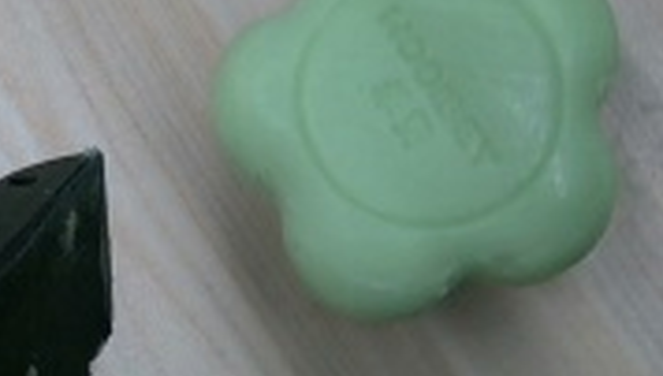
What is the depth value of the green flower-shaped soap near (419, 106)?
~118 millimetres.

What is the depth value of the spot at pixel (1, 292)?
~71 millimetres.

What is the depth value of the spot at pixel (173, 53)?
~155 millimetres.

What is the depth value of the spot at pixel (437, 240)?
~117 millimetres.

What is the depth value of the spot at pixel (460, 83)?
~118 millimetres.

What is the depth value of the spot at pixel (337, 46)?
~120 millimetres.

